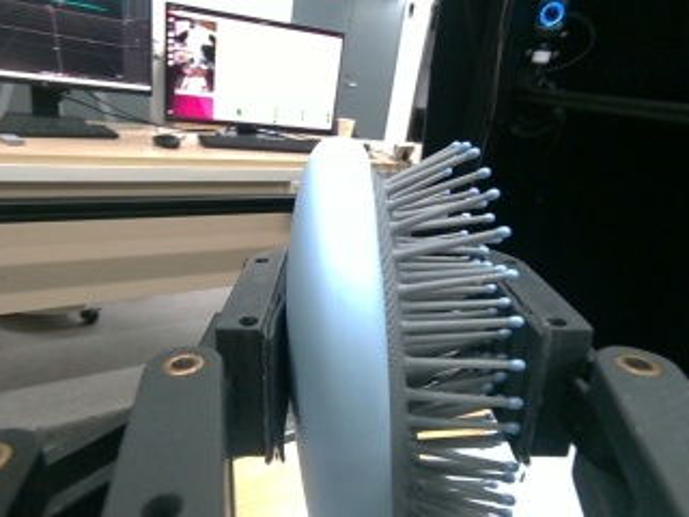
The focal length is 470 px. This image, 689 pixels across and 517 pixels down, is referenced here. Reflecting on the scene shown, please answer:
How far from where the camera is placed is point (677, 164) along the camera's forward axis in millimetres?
1085

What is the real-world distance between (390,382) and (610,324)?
4.602 feet

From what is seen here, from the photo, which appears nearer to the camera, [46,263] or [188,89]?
[46,263]

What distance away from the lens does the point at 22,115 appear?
4.665ft

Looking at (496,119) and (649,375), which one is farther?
(496,119)

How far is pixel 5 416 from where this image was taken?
50.90 inches

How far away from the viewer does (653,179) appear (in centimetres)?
113.6

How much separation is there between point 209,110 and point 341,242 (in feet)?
5.36

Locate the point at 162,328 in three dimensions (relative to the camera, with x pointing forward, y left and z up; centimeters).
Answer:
(181.4, 71.5, -27.4)

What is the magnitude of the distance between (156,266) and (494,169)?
1.05 meters

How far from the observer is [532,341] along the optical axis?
8.1 centimetres

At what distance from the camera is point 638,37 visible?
111.8 centimetres

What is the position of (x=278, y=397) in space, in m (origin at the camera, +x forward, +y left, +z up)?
(0.081, 0.012, -0.024)

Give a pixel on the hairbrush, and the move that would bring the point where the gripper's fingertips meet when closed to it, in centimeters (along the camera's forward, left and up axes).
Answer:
(341,324), offset (-4.0, 0.8, -0.3)

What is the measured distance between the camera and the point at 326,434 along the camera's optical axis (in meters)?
0.07

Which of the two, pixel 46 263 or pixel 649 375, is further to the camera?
pixel 46 263

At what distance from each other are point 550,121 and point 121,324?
165.8 centimetres

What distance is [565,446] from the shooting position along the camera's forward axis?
0.08 meters
